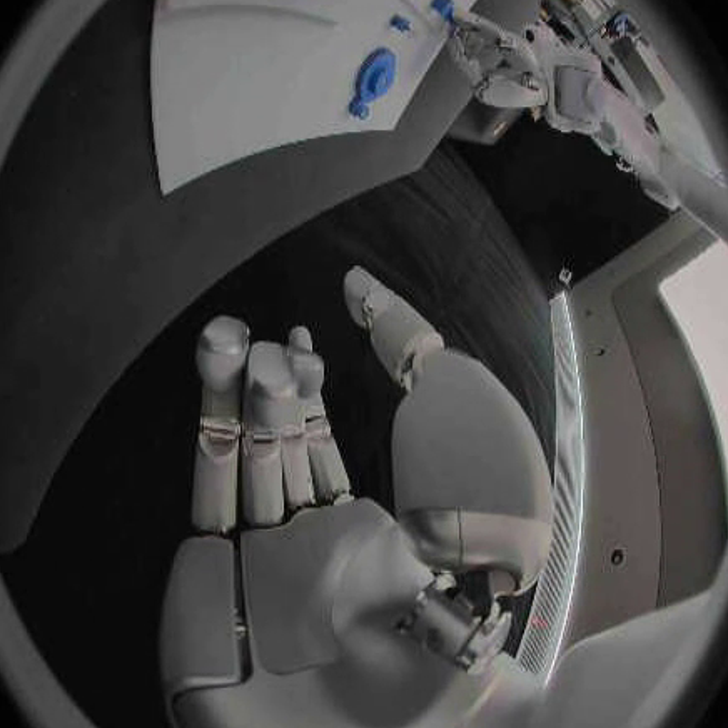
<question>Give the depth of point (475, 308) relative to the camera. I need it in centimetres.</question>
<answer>130.5 cm</answer>
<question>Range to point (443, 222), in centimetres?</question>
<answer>144.1 cm</answer>
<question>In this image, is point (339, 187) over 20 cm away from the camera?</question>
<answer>Yes</answer>
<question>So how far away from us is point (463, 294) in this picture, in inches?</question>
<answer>50.5 in</answer>
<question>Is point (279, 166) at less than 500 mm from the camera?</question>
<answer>Yes</answer>
